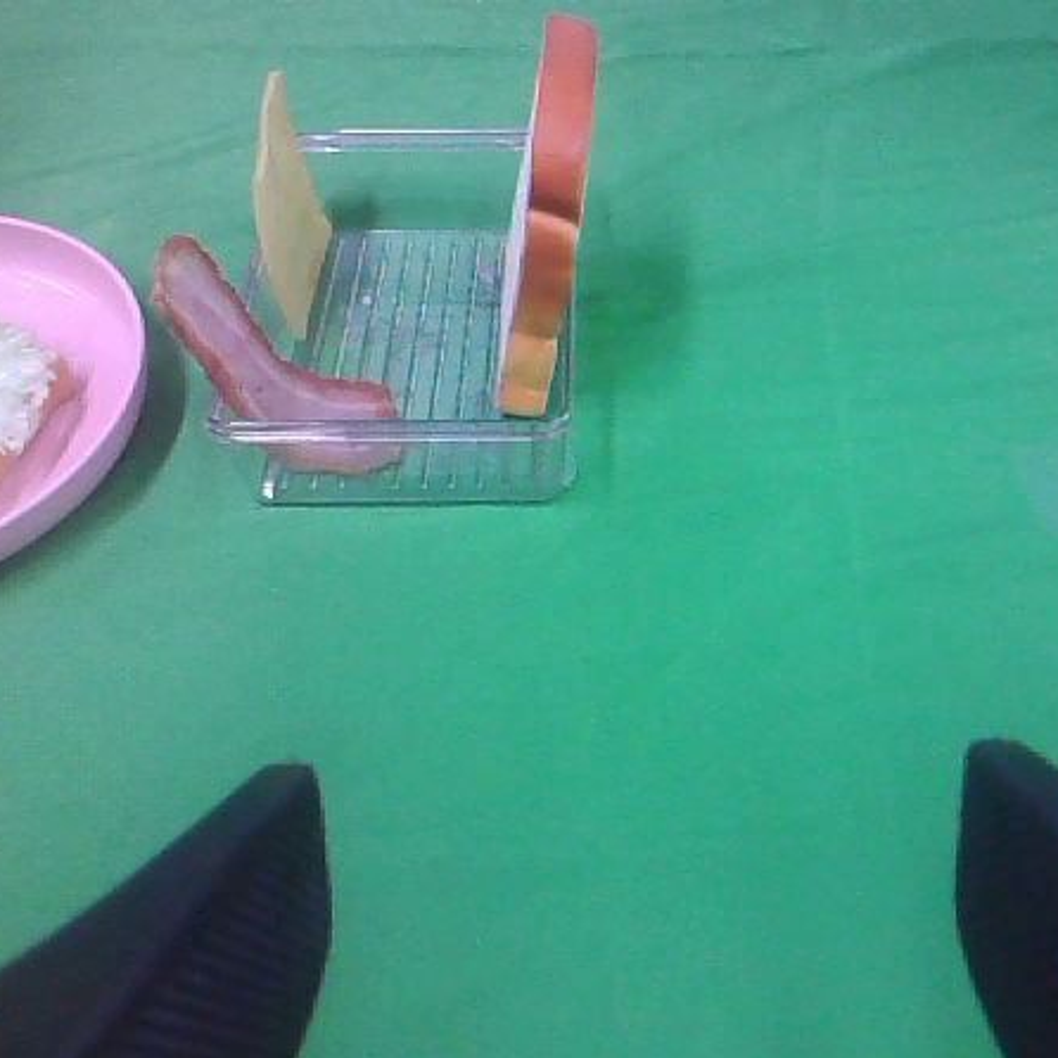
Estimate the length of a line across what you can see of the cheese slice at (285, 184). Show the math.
Physical size ≈ 9.9 cm
Opposite edges: (267, 80), (310, 318)
Apparent size = √((310 − 267)² + (318 − 80)²) = 242 px
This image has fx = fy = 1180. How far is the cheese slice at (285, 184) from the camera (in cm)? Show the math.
Distance = focal length × physical size ÷ apparent size = 1180 × 9.9 ÷ 242 = 48.3 cm
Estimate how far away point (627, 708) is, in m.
0.41
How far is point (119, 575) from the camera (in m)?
0.44
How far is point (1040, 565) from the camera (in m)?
0.45
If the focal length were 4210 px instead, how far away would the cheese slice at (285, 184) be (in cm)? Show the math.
Distance = focal length × physical size ÷ apparent size = 4210 × 9.9 ÷ 242 = 172.2 cm
